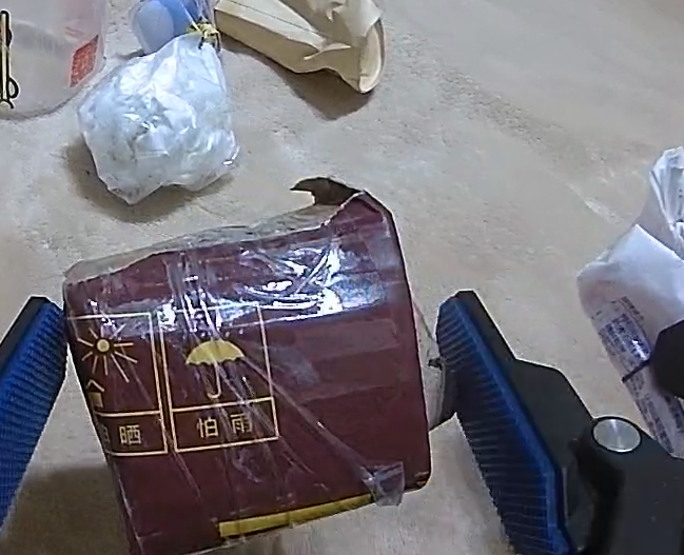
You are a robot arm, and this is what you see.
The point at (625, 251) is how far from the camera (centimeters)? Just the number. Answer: 15.9
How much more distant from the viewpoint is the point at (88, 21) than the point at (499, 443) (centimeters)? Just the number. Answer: 12.5
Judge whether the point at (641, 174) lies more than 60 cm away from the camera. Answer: No.
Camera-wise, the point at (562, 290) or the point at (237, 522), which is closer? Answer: point at (237, 522)
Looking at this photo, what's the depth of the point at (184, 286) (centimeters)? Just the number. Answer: 9.8
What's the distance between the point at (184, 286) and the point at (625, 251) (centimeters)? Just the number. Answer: 11.6
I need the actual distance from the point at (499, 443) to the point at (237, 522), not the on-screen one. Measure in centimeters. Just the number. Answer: 4.0
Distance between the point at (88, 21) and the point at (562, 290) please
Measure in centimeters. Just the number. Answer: 22.1
